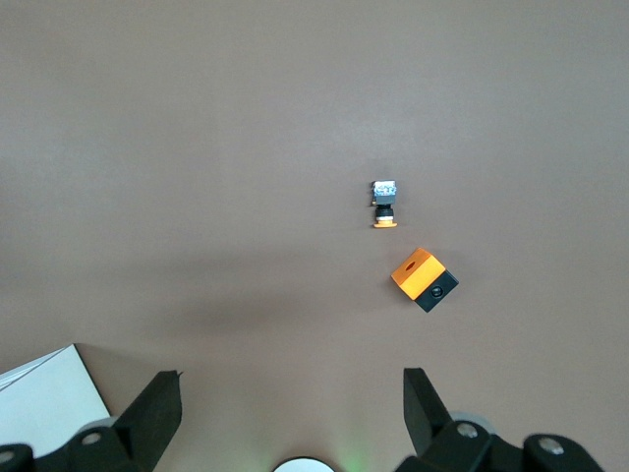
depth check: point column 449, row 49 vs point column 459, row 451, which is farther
point column 449, row 49
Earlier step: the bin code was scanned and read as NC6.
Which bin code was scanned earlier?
NC6
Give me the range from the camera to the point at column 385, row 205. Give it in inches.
24.9
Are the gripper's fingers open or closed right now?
Open
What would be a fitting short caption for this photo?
Gripper above two small objects
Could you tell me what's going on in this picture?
A robot gripper's dark fingers reach in over a plain greyish surface where a couple of small colourful parts lie, with a white object in the corner.
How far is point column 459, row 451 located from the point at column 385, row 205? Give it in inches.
21.8
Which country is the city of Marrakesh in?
Marrakesh is in Morocco.
